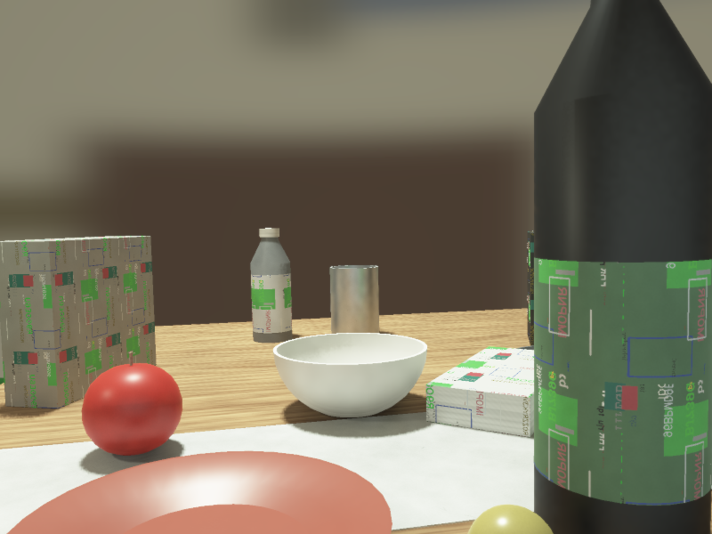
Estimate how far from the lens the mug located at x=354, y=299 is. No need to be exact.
~90 centimeters.
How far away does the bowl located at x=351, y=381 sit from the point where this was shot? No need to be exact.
~51 centimeters.
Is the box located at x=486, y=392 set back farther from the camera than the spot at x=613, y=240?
Yep.
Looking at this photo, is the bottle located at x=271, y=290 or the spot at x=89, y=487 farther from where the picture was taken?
The bottle located at x=271, y=290.
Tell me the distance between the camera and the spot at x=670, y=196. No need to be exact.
~28 centimeters.
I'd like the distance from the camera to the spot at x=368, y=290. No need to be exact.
~91 centimeters.
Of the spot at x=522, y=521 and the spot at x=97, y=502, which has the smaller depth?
The spot at x=522, y=521.
